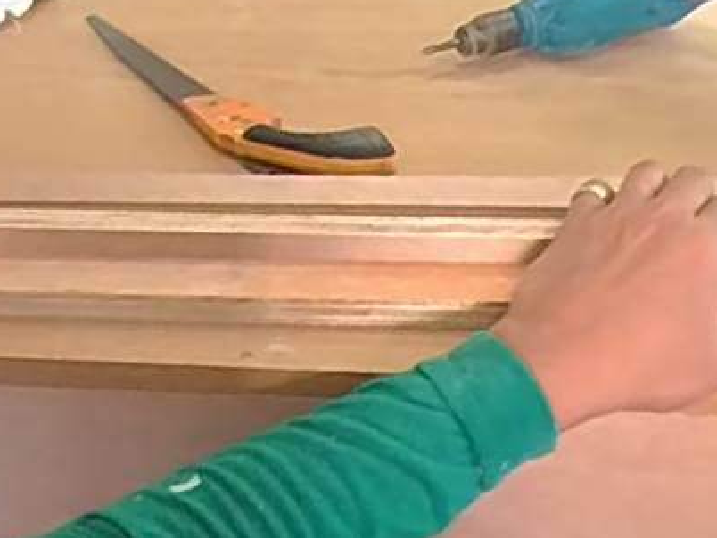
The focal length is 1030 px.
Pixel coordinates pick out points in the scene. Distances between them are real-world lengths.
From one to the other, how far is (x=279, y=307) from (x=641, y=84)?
1.269 feet

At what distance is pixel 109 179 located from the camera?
639 mm

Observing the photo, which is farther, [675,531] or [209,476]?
[675,531]

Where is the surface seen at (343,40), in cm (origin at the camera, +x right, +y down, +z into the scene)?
(-1.4, -20.7, 92.4)

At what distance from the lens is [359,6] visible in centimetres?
93.2

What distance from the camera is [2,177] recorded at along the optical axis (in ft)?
2.119

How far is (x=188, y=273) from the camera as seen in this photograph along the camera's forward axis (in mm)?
545

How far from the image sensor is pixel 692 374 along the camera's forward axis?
1.549 feet

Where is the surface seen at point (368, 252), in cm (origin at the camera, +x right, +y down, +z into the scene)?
(0.5, -0.9, 55.0)

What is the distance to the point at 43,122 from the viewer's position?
2.404 feet

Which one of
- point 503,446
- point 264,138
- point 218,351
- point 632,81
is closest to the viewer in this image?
point 503,446

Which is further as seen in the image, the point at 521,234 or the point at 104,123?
the point at 104,123

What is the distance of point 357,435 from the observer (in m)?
0.452

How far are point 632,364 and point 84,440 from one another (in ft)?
0.938

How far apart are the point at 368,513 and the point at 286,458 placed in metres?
0.043

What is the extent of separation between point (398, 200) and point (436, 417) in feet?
0.635

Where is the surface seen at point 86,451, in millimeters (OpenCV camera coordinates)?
(-146, 98, 556)

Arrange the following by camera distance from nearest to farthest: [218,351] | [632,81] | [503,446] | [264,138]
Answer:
[503,446]
[218,351]
[264,138]
[632,81]

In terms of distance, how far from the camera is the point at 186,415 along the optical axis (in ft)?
1.752

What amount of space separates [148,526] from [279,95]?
41.6 cm

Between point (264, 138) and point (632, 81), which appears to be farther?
point (632, 81)

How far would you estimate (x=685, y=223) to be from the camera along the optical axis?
0.493m

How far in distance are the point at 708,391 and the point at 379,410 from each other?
153 millimetres
